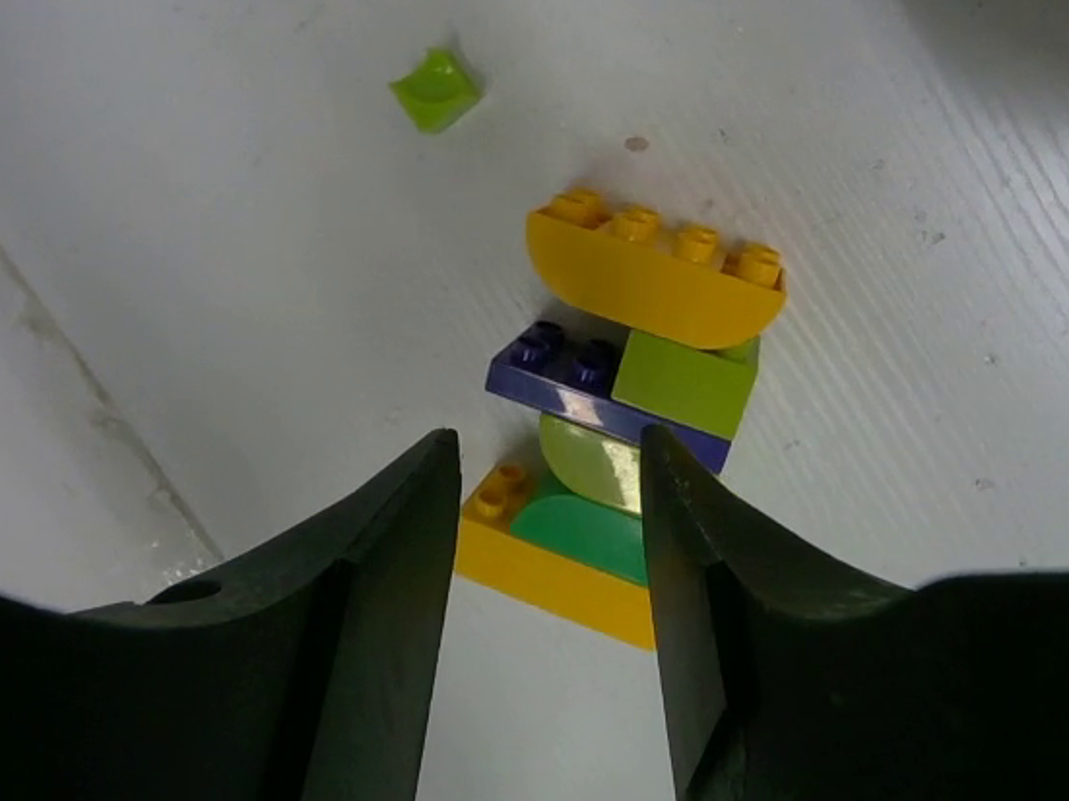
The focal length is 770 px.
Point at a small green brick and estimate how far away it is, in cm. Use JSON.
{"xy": [681, 384], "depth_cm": 18.5}
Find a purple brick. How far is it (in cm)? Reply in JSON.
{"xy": [544, 371], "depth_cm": 19.7}
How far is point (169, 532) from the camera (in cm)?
27.9
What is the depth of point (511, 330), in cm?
22.5
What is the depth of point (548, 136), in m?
0.21
